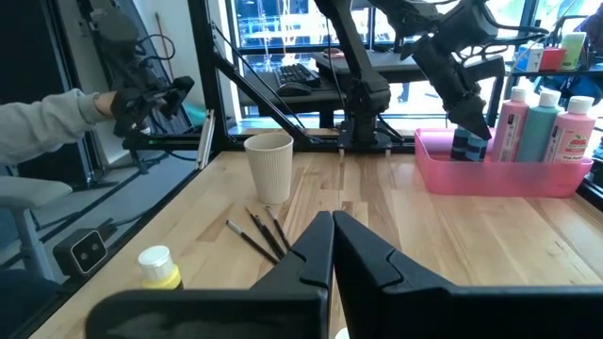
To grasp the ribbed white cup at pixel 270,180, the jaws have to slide left.
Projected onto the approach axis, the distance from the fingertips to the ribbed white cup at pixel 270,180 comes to 0.376 metres.
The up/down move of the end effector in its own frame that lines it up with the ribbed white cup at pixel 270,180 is 0.140 metres down.
